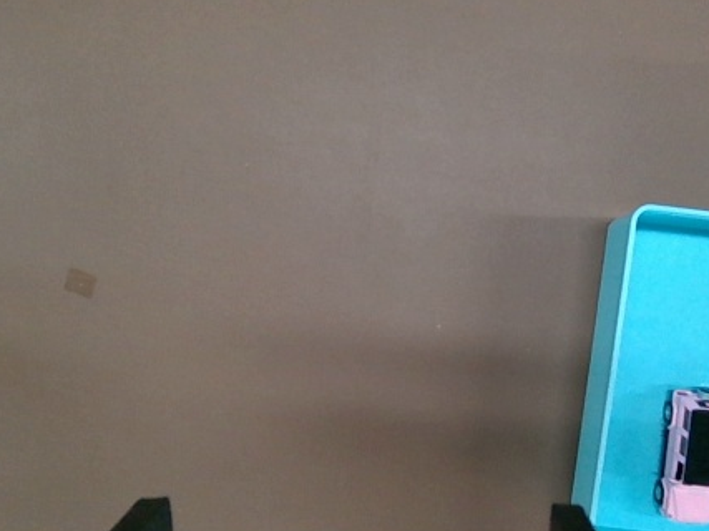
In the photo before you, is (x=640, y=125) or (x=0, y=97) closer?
(x=640, y=125)

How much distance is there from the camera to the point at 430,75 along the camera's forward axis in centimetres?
59.8

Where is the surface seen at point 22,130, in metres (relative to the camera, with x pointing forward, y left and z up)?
(0.649, 0.319, 0.130)

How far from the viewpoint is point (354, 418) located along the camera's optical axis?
626 millimetres

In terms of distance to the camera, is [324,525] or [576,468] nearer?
[576,468]

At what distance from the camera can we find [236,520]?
25.47 inches

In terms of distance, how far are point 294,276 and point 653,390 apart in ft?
1.185

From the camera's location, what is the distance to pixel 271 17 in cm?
61.3

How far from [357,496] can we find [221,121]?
38.7 centimetres

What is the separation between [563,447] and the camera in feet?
1.979

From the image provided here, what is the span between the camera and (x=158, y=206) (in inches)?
25.08

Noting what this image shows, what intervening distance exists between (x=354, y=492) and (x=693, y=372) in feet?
1.142

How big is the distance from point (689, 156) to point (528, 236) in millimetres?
165

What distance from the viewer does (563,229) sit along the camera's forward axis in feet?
1.938

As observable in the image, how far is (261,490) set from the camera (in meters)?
0.642

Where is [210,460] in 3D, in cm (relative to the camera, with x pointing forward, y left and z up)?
(64.6, 14.3, -19.5)

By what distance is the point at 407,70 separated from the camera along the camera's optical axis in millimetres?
600

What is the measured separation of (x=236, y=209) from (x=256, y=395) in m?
0.182

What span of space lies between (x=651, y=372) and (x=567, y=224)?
16.4cm

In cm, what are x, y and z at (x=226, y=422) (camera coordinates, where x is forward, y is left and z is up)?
(64.2, 12.5, -15.5)
